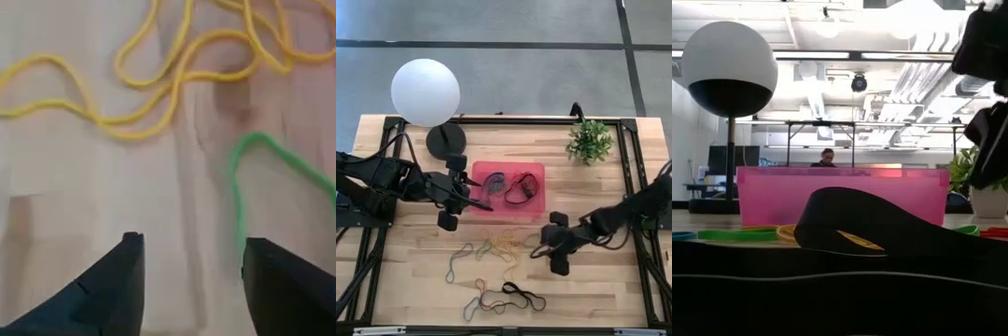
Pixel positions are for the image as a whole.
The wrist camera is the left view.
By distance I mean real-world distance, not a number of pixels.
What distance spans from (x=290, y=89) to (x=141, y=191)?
0.080 m

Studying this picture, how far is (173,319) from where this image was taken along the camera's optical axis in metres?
0.142

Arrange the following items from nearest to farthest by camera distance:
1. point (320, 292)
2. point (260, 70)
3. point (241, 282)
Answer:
1. point (320, 292)
2. point (241, 282)
3. point (260, 70)

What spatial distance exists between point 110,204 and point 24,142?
2.19 inches

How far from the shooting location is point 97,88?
184mm

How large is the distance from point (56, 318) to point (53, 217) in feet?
0.362

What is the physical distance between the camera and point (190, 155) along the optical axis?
16.4 centimetres

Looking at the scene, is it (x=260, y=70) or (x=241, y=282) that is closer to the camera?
(x=241, y=282)

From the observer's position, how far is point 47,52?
0.647ft

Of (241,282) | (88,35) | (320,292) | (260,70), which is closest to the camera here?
(320,292)

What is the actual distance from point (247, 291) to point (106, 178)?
8.9 cm

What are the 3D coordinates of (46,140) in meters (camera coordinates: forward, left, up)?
(0.179, 0.058, 0.013)

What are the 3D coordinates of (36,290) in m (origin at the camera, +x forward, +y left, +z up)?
(0.154, 0.056, -0.052)

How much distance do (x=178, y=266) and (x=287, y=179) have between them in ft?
0.188

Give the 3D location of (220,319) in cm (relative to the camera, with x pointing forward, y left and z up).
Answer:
(13.9, -2.0, -5.8)

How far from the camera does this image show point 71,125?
0.179 meters

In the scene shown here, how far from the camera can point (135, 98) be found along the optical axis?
179 millimetres

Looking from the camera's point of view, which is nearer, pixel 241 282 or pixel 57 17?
pixel 241 282

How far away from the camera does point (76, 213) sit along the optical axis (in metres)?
0.163

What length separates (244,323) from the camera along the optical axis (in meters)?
0.137

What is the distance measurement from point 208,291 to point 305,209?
0.167 feet

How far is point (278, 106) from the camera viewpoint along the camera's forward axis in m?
0.166

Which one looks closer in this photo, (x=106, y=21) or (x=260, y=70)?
(x=260, y=70)
